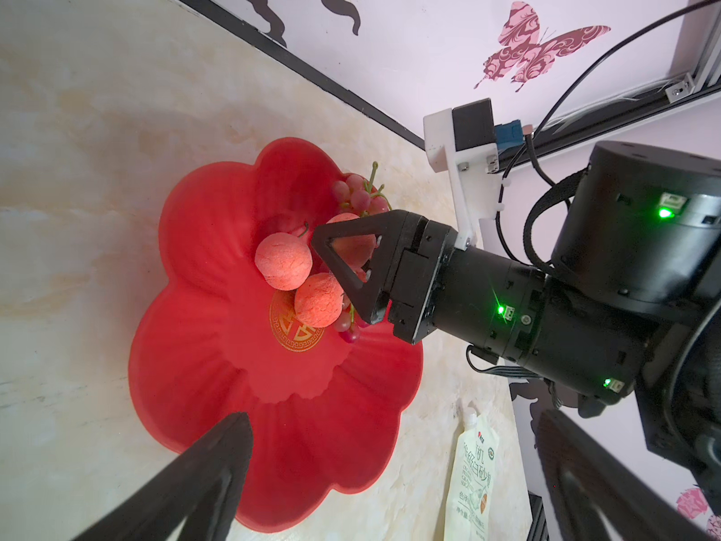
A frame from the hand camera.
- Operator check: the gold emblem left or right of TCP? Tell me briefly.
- Left!
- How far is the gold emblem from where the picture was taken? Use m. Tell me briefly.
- I'd say 0.262 metres.
